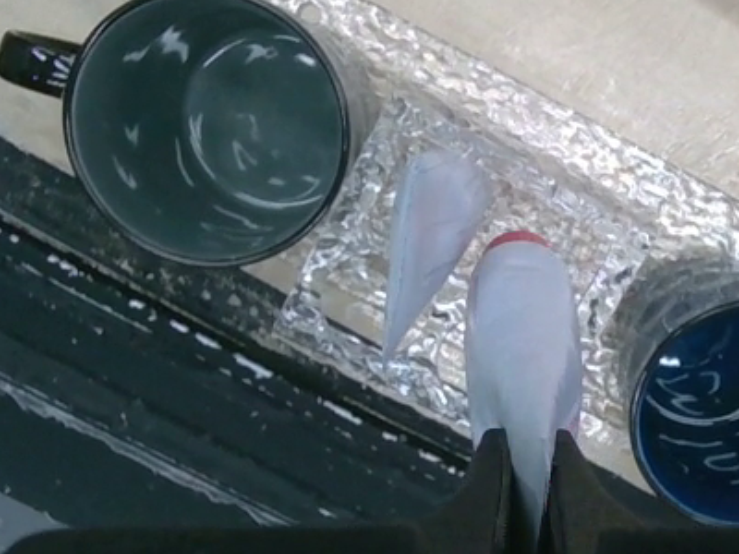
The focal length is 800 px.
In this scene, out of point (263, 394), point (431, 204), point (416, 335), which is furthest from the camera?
point (263, 394)

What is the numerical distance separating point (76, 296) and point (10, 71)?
0.412 ft

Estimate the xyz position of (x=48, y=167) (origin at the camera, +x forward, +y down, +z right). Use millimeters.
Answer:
(380, -48, -135)

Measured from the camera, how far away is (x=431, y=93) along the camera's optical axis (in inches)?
13.45

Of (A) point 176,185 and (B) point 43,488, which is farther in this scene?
(B) point 43,488

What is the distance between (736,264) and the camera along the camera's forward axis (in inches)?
13.04

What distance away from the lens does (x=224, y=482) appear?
0.394 metres

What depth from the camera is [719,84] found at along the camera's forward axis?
0.319 metres

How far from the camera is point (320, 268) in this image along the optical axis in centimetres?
28.4

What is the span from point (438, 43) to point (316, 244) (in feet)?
0.367

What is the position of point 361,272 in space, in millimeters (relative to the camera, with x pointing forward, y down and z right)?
(283, -2, -2)

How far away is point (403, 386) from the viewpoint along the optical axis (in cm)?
28.8

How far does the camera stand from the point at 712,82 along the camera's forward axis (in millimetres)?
320

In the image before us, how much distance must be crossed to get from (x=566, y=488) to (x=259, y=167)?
264 millimetres

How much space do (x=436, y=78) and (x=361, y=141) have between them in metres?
0.081

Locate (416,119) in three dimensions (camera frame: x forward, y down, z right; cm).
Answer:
(27.0, -5.3, 1.6)

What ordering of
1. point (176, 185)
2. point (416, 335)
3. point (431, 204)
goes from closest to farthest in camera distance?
1. point (431, 204)
2. point (416, 335)
3. point (176, 185)

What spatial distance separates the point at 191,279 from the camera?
14.96 inches

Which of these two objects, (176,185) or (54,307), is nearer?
(176,185)

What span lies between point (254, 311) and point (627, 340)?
0.166 metres

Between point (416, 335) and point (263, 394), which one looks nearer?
point (416, 335)

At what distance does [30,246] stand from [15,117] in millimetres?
56

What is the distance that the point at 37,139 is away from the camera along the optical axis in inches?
14.85
